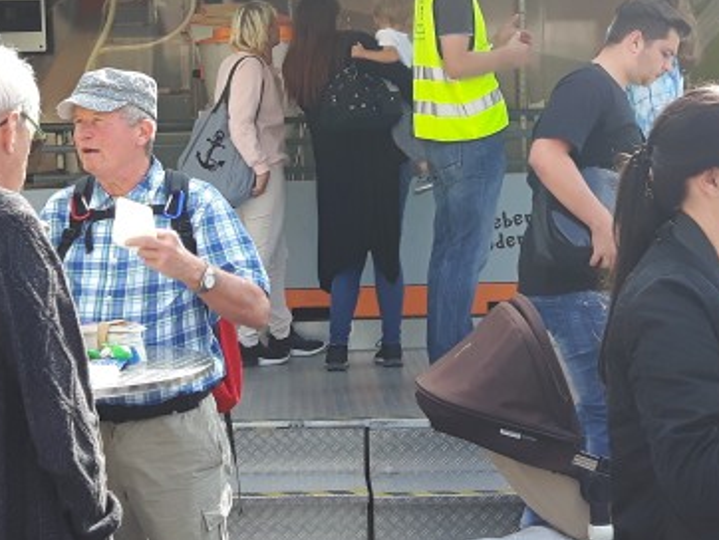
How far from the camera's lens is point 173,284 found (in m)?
3.80

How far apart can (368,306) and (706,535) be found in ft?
16.3

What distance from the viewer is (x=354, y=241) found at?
21.3ft

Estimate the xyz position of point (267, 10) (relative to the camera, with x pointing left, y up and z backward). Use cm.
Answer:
(41, 116, -642)

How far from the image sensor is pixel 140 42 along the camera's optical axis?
8.20 m

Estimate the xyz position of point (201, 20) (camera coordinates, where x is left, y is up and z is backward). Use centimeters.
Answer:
(90, 142, -819)

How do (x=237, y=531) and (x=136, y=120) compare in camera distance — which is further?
(x=237, y=531)

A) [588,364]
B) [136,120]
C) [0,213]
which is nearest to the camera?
[0,213]

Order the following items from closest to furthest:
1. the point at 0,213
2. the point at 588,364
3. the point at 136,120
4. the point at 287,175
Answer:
the point at 0,213, the point at 136,120, the point at 588,364, the point at 287,175

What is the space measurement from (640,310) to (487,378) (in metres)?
1.49

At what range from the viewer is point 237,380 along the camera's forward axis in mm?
4130

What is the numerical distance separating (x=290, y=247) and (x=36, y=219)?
5159 mm

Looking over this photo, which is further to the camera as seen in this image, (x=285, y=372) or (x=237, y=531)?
(x=285, y=372)

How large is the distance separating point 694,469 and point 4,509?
1.13m

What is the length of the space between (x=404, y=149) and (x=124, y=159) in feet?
10.7

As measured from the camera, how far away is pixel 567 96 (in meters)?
4.28

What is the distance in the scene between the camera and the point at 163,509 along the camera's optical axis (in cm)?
371

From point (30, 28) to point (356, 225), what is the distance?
259 cm

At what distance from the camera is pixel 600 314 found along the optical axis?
445 centimetres

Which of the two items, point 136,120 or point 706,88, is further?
point 136,120

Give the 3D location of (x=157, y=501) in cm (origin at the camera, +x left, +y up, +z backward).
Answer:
(51, -59, -370)

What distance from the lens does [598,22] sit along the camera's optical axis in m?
8.25

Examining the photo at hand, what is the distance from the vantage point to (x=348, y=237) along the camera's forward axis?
6.50m
